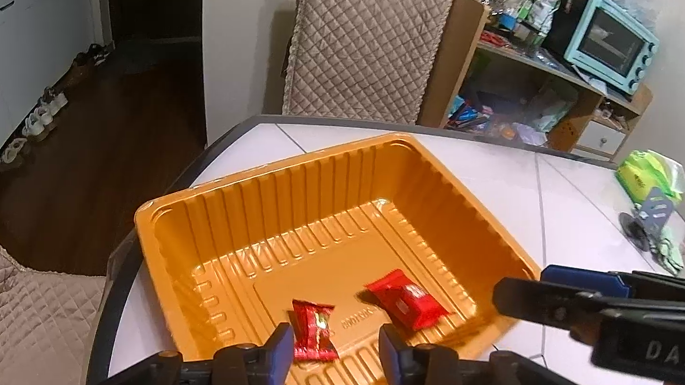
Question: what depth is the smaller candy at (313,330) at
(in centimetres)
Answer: Depth: 25.6 centimetres.

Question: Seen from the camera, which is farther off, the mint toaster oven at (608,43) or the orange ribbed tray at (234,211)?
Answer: That's the mint toaster oven.

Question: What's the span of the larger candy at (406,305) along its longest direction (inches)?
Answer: Maybe 2.3 inches.

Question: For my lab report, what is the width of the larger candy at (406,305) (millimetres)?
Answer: It measures about 32 millimetres.

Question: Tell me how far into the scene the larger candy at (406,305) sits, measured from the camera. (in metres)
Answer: Around 0.273 metres.

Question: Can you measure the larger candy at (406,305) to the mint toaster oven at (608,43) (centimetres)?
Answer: It comes to 132.9 centimetres.

